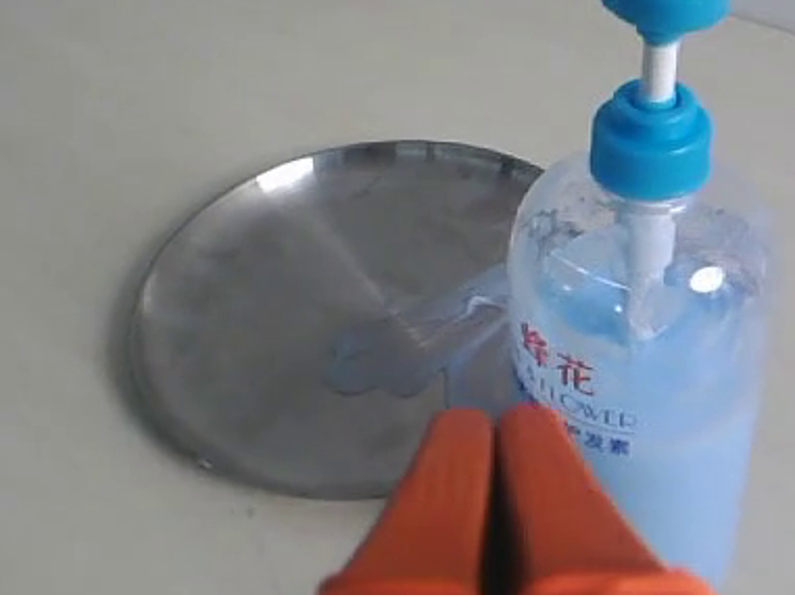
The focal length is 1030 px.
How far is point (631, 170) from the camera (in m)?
0.30
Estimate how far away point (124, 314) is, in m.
0.56
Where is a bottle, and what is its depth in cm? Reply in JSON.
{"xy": [639, 253], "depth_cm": 30.6}
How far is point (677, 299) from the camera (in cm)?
30.6
